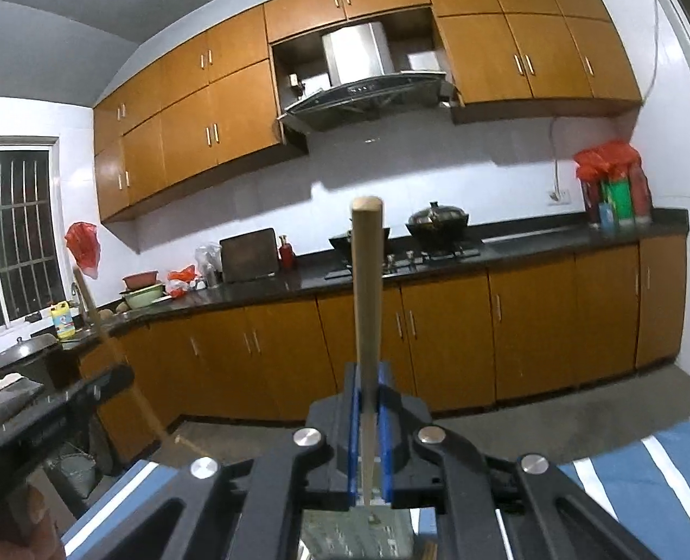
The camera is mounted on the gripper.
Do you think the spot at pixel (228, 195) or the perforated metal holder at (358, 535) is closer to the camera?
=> Going with the perforated metal holder at (358, 535).
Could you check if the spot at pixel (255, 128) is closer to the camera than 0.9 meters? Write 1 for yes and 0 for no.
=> 0
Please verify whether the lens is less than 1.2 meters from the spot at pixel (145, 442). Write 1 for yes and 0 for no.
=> 0
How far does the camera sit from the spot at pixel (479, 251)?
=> The camera is 1.5 meters from the spot at pixel (479, 251).
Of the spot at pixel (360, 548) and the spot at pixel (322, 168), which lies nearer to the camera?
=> I'd say the spot at pixel (360, 548).
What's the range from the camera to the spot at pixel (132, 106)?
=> Around 1.7 meters.
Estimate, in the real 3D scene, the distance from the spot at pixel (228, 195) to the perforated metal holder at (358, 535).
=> My estimate is 2.2 meters.
